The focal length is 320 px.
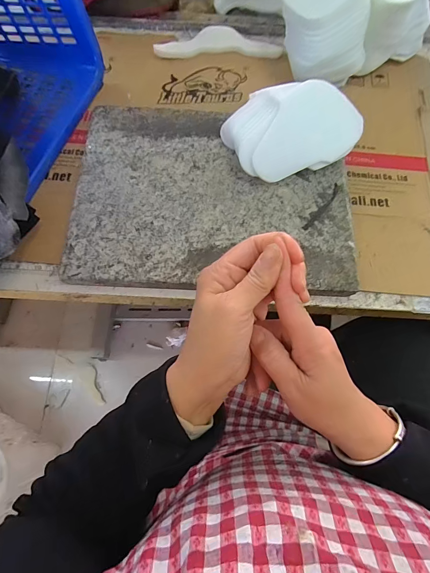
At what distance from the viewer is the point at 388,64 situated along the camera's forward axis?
589 millimetres

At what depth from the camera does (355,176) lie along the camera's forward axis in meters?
0.510

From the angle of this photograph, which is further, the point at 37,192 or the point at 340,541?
the point at 37,192

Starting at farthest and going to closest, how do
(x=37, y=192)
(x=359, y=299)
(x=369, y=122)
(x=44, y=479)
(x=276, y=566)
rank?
(x=369, y=122) > (x=37, y=192) > (x=359, y=299) > (x=44, y=479) > (x=276, y=566)

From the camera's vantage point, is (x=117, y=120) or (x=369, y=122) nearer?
(x=117, y=120)

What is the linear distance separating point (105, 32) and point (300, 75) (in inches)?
15.09

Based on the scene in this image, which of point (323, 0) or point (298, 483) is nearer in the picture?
point (298, 483)

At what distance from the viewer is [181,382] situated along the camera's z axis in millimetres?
245

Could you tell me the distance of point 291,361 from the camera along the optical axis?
248mm

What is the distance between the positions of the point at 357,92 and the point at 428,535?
64.2 centimetres

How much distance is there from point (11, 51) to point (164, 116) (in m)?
0.312

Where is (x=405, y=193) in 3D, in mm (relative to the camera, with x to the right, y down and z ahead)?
(299, -146, 498)

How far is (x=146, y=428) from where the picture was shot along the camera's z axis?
243 millimetres

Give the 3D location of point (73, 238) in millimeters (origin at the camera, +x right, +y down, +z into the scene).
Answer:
(-195, -66, 439)

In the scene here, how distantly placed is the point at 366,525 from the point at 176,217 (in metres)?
0.383

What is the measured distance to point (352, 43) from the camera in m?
0.513

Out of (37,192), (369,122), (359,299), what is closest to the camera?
(359,299)

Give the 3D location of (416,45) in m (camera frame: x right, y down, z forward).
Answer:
(0.372, -0.444, 0.588)

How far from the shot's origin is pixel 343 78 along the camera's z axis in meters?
0.549

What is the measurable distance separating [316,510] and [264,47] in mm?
696

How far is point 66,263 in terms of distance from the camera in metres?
0.426

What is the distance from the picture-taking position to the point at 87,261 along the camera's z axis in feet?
1.404

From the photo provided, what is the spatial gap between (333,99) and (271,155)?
4.85 inches
